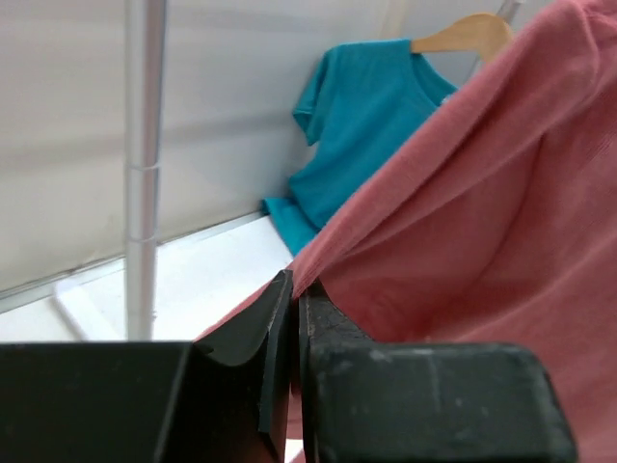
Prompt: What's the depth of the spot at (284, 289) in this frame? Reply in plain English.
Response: The spot at (284, 289) is at a depth of 4.7 inches.

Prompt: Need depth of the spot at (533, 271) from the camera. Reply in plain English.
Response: The camera is separated from the spot at (533, 271) by 6.5 inches.

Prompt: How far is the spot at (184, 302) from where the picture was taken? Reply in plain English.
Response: In this image, the depth of the spot at (184, 302) is roughly 21.6 inches.

